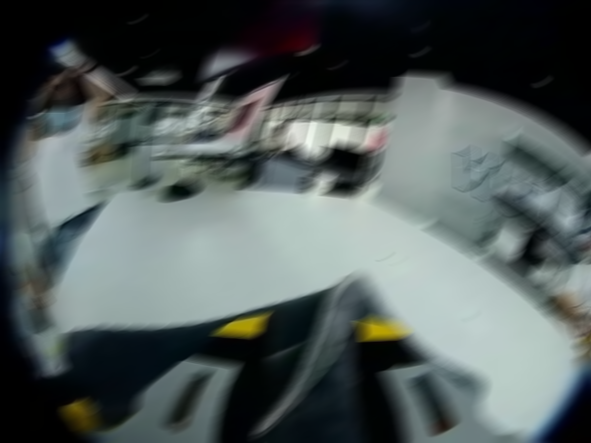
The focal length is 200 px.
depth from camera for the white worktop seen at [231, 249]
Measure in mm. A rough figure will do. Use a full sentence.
The camera's distance to the white worktop seen at [231, 249] comes out to 290 mm.
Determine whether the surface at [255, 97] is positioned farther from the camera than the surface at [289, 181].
No
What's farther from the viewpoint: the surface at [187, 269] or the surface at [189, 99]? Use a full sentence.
In this photo, of the surface at [187, 269] and the surface at [189, 99], the more distant one is the surface at [189, 99].
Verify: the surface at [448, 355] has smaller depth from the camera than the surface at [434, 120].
Yes
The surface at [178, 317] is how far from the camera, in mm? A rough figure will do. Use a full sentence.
From where the picture was taken, the surface at [178, 317] is about 154 mm away.
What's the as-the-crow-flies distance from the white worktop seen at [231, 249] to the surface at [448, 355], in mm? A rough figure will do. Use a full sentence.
The direct distance between the white worktop seen at [231, 249] and the surface at [448, 355] works out to 351 mm.
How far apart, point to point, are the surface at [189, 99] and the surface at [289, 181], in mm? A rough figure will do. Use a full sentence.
A straight line from the surface at [189, 99] to the surface at [289, 181] would be 5007 mm long.
